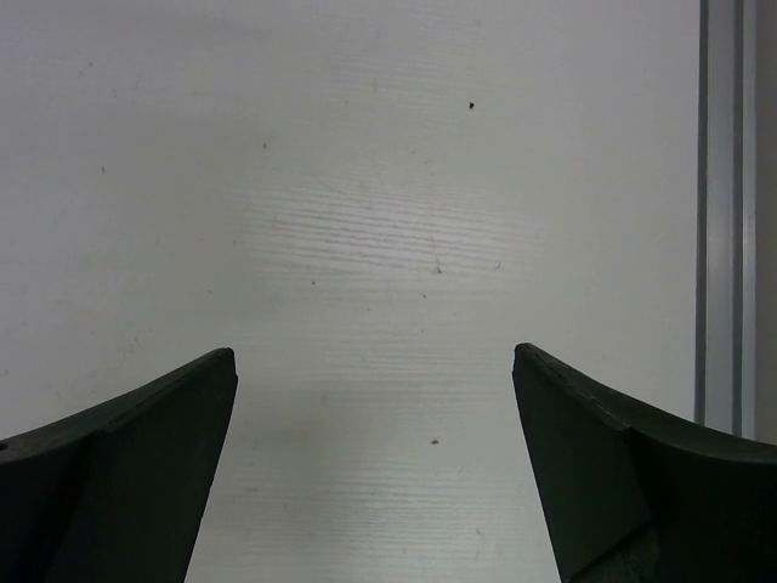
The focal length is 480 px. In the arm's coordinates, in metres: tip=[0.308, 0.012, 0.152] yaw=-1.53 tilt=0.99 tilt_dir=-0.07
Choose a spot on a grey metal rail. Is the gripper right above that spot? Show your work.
Grey metal rail: pixel (726, 243)
Spot straight below the gripper: (345, 352)
Gap right in the picture ≈ 0.264 m
Gap up in the picture ≈ 0.071 m
Picture right, in the arm's axes = (cos(yaw), sin(yaw)) = (cos(-1.53), sin(-1.53)) = (0.041, -0.999)
Picture up, in the arm's axes = (-sin(yaw), cos(yaw)) = (0.999, 0.041)
Move = gap right × picture right + gap up × picture up = 0.264 × (0.041, -0.999) + 0.071 × (0.999, 0.041) = (0.082, -0.261) m
New position = tip + move = (0.308, 0.012) + (0.082, -0.261) = (0.390, -0.249) m
Length of the move = √(0.082² + (-0.261)²) = 0.274 m
Lined up (within 0.02 m)? 0.274 ≥ 0.02, so no
